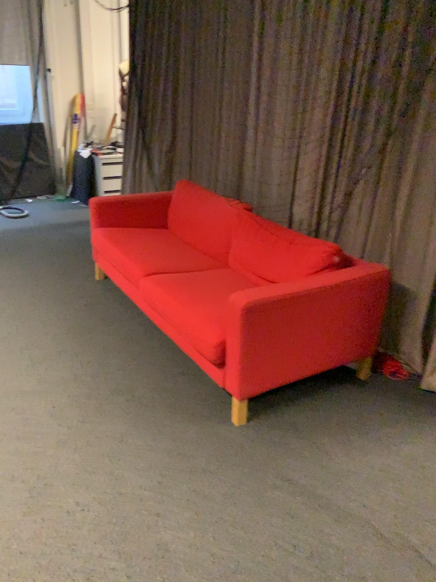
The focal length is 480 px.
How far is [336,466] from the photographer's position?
2.01 metres

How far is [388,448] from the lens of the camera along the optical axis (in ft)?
6.98

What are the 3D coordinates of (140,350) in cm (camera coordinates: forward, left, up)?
(282, 45, -38)

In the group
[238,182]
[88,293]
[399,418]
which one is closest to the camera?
[399,418]

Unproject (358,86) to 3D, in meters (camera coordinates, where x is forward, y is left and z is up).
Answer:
(2.58, -0.76, 1.06)

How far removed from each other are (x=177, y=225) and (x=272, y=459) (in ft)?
6.74

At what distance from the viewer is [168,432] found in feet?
7.14

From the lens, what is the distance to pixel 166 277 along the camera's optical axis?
2768mm

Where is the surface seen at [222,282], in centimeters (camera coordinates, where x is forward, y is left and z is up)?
(276, -3, 2)

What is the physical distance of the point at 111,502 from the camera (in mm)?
1805

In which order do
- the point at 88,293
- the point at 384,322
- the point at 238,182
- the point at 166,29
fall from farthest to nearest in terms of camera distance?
the point at 166,29 > the point at 238,182 > the point at 88,293 > the point at 384,322

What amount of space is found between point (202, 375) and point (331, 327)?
0.77 meters

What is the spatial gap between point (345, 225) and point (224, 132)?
1519 millimetres

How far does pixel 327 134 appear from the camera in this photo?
9.21 ft

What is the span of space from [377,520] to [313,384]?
0.87 metres

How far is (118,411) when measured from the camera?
2.30 metres

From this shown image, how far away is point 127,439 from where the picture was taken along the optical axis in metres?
2.12

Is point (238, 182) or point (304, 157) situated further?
point (238, 182)

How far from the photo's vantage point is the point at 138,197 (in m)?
3.71

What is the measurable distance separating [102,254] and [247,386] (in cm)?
181

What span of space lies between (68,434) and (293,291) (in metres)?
1.17

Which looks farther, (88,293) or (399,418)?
(88,293)
